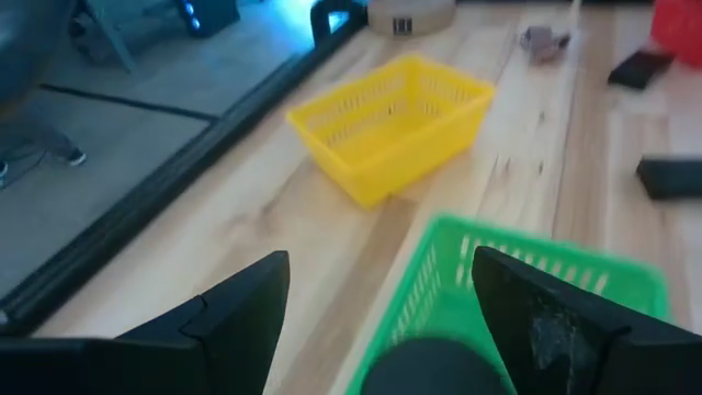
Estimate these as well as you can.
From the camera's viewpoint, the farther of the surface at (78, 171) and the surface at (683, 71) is the surface at (78, 171).
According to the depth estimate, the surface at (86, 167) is 205.8 cm from the camera.
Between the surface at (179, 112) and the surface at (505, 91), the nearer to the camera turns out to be the surface at (505, 91).
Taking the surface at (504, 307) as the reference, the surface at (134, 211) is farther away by 23.8 cm.
